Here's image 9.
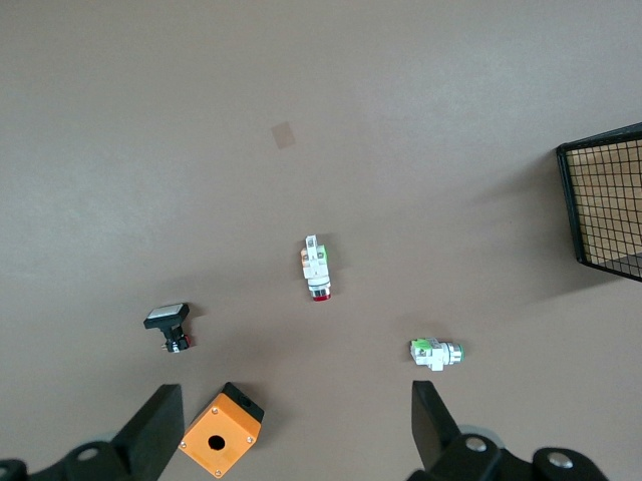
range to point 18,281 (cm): 52.9
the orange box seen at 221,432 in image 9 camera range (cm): 48.8
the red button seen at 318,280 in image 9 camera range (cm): 48.5
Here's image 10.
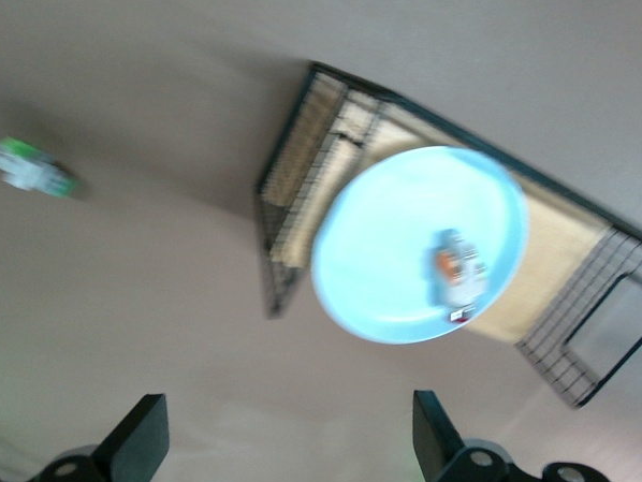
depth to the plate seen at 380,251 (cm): 35.5
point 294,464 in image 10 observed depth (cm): 72.5
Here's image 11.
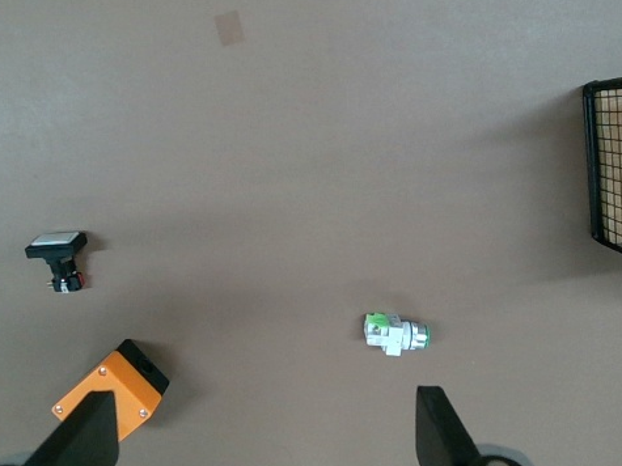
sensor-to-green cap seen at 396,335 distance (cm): 50.9
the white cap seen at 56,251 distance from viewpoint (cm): 50.3
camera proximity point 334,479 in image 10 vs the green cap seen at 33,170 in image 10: green cap seen at 33,170 in image 10
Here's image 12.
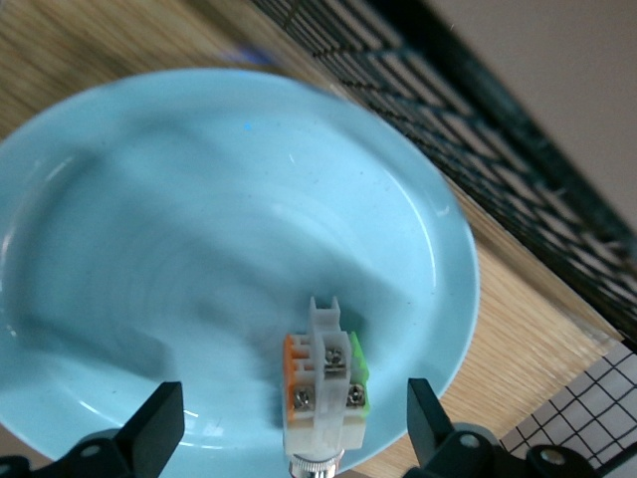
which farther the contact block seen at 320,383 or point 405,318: point 405,318
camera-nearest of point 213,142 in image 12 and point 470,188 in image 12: point 213,142 in image 12
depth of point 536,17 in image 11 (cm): 47.0
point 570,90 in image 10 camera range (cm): 49.5
